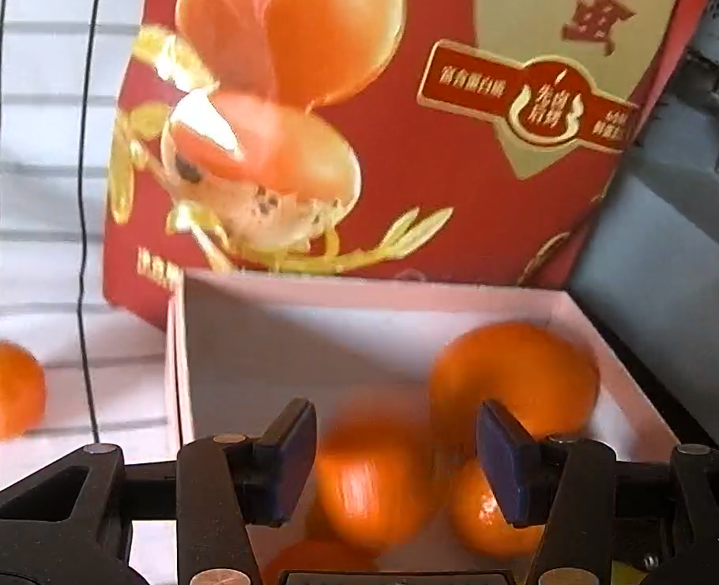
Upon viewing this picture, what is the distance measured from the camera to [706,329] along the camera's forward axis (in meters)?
0.28

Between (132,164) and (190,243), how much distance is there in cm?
4.4

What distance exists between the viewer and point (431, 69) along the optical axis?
21.3 cm

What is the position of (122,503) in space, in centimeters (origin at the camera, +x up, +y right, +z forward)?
(-3.5, -4.0, 8.8)

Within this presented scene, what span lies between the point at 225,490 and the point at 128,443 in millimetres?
167

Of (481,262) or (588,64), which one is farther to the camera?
(481,262)

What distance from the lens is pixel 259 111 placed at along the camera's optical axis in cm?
21.7

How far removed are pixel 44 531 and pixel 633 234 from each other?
0.33 metres

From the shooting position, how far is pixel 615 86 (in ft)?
0.77

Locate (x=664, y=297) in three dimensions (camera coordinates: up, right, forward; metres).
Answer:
(-0.004, 0.172, 0.302)

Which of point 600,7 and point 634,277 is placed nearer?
point 600,7

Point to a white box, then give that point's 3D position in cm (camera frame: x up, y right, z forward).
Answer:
(377, 301), at (-0.4, 0.8, 25.4)

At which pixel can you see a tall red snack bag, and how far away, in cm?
(393, 24), 20.1 cm

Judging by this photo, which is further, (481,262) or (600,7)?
(481,262)

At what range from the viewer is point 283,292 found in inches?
9.42

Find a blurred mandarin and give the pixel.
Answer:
(373,487)

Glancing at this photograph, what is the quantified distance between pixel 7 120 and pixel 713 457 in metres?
0.31

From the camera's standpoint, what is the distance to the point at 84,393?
0.797ft

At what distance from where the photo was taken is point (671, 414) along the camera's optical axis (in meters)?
0.29

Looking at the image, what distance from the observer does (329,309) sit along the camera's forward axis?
0.25 meters
